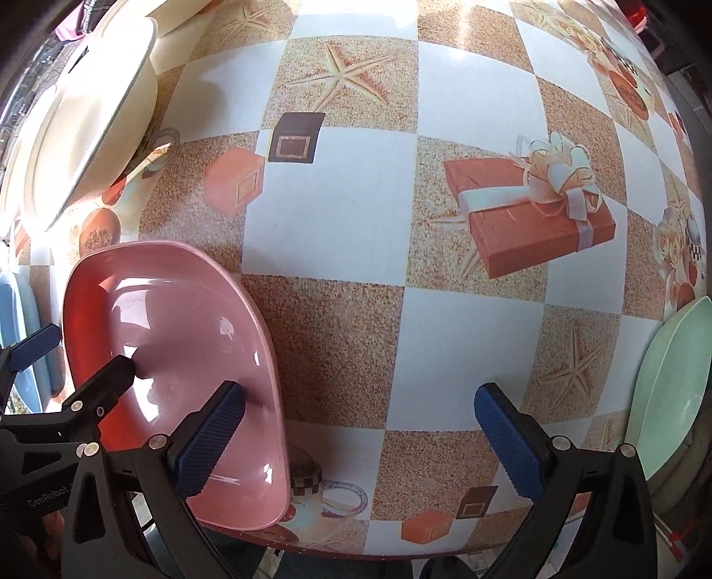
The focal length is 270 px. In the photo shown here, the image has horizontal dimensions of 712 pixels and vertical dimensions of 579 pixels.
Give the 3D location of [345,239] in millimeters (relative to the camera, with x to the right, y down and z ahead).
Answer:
(-5, -28, 120)

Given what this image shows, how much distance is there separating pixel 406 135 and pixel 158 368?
7.72 inches

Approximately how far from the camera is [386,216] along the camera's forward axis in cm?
11.8

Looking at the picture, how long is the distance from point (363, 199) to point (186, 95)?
0.137 m

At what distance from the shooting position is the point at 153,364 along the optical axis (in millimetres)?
140

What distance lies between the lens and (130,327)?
13.6 cm

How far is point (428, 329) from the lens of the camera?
12.4 cm

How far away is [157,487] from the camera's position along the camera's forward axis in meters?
0.046

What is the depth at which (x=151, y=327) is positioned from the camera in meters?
0.137

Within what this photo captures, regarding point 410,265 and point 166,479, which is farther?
point 410,265

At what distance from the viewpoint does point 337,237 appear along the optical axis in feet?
0.393

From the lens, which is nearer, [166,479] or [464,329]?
[166,479]

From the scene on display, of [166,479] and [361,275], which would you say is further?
[361,275]

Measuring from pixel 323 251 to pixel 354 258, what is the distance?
1.4 centimetres

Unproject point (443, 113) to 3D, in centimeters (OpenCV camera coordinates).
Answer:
(4.2, -9.4, 10.8)

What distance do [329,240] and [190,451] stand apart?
0.333ft

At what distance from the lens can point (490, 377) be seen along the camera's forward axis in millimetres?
125
